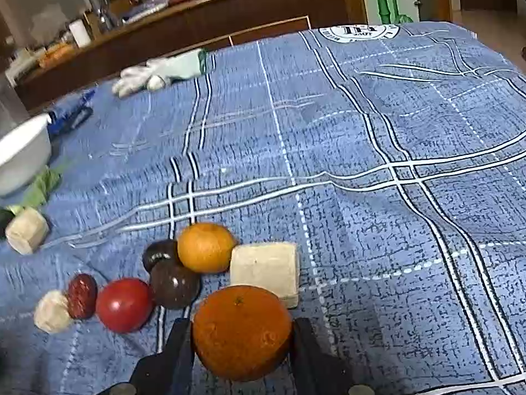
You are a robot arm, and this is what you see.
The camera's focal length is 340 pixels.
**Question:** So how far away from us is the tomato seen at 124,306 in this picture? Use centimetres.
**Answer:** 17.0 centimetres

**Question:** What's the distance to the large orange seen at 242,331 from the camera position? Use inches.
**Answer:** 4.1 inches

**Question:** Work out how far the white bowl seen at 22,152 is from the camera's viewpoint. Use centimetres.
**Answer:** 34.7 centimetres

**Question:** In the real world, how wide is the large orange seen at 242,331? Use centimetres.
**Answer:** 3.2 centimetres

